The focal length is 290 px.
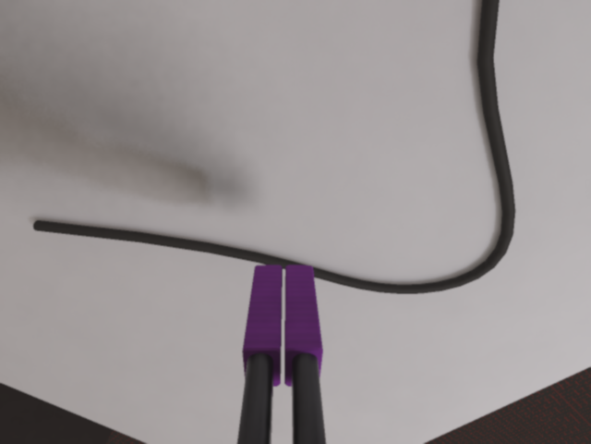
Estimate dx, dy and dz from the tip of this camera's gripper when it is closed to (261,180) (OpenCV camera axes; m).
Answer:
(-0.013, -0.045, 0.038)

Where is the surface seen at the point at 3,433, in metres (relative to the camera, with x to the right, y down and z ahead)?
(-0.956, 0.690, 0.960)

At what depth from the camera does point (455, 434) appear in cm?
149.1

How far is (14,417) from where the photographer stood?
1.001 meters

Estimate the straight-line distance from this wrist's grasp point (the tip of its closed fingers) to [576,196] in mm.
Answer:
167

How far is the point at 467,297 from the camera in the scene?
192 mm

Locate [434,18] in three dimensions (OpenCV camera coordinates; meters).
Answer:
(0.058, -0.084, 0.122)

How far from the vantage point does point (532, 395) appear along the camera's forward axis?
134.2 centimetres

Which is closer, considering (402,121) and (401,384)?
(402,121)

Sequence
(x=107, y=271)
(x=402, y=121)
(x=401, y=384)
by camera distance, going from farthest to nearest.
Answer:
(x=401, y=384), (x=107, y=271), (x=402, y=121)

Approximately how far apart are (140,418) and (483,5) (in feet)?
1.176

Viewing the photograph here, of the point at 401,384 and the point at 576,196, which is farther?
the point at 401,384

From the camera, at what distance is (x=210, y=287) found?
0.615 ft

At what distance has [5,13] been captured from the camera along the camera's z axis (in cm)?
12.0

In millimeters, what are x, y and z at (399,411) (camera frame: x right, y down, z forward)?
(89, 162, 252)

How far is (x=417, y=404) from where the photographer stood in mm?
248

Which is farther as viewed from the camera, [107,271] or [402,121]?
[107,271]

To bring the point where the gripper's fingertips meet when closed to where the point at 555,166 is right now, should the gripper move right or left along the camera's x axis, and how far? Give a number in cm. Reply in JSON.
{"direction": "right", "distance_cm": 13.9}

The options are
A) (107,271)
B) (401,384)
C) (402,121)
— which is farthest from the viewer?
(401,384)

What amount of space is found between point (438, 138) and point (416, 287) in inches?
3.55

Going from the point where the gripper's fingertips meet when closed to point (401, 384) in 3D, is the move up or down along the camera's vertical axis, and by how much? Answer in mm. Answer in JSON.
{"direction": "down", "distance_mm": 106}

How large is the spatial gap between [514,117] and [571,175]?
0.049m

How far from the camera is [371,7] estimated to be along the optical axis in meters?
0.120

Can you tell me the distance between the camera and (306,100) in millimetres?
136

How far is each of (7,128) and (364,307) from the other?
0.218 meters

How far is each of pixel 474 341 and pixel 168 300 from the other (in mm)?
216

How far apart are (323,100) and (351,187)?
4.6 cm
